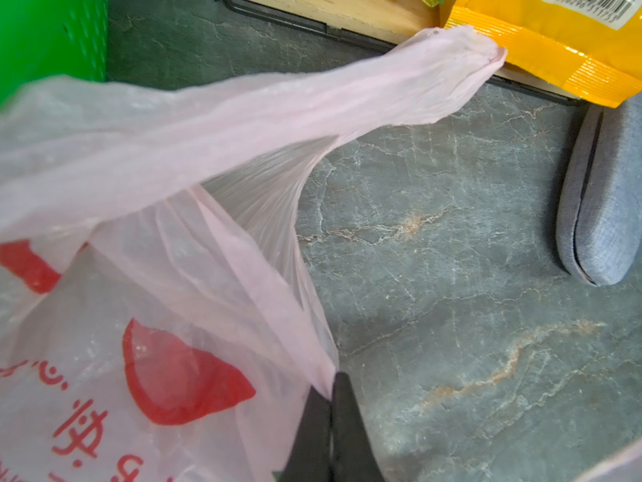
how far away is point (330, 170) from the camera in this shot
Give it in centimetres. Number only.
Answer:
16.7
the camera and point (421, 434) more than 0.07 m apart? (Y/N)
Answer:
Y
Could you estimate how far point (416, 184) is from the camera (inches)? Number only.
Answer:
7.2
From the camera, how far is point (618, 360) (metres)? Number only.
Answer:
0.214
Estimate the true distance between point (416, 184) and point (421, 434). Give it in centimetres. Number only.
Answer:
14.6
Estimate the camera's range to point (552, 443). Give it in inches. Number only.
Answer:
7.4
